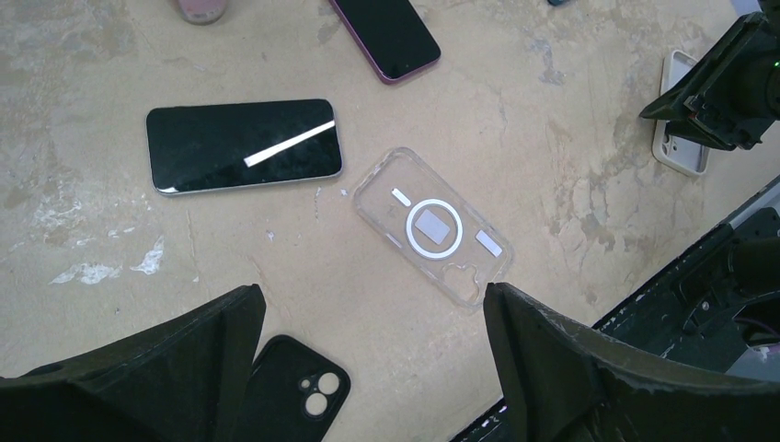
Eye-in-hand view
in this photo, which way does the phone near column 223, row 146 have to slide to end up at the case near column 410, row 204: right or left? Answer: right
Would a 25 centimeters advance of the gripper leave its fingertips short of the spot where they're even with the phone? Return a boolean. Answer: false
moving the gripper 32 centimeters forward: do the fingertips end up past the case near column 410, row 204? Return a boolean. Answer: true
